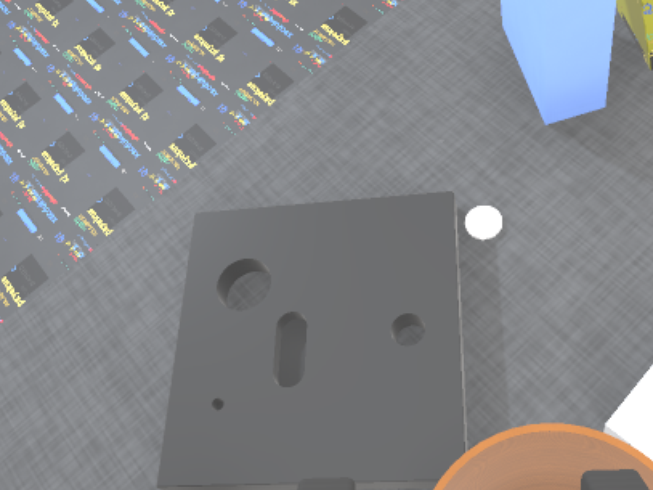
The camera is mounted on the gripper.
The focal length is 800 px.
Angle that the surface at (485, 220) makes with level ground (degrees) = 0
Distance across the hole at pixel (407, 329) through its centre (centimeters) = 1.6
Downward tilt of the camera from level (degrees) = 59
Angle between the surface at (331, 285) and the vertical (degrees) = 90
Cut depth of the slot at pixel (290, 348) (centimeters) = 0.9
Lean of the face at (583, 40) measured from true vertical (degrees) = 0
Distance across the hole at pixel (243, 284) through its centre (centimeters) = 2.9
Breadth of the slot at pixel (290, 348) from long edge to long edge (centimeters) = 1.5
